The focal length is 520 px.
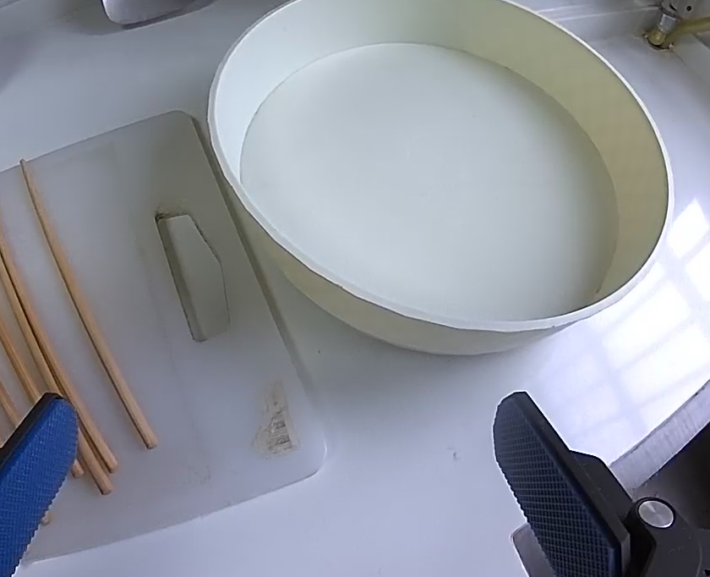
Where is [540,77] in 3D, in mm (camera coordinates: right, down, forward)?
(158, -171, 387)

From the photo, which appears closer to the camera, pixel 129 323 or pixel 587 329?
pixel 129 323

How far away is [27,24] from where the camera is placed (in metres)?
0.425

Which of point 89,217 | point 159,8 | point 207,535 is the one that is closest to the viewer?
point 207,535

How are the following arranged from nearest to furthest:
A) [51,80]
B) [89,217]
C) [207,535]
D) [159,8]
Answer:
1. [207,535]
2. [89,217]
3. [51,80]
4. [159,8]

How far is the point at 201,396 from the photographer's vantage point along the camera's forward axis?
0.267 meters

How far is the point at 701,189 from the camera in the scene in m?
0.394

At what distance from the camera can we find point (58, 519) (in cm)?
22.4

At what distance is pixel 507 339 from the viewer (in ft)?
0.800

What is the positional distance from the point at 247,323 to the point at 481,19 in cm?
30.5

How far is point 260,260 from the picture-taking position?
0.317 meters

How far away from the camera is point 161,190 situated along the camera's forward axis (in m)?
0.328

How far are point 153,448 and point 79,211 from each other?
0.171m

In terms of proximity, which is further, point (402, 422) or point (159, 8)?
point (159, 8)

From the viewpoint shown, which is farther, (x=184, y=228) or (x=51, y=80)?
(x=51, y=80)

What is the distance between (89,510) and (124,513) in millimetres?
20

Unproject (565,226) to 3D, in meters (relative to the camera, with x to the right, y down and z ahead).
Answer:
(0.142, -0.040, 0.327)

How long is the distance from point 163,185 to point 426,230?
177 millimetres

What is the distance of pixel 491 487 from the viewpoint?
0.267 meters

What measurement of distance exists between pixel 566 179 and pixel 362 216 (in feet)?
0.513

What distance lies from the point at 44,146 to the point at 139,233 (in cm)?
14.4

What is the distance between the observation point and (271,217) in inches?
12.14

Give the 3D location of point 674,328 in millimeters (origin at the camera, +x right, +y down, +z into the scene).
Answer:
(234, 31, 325)
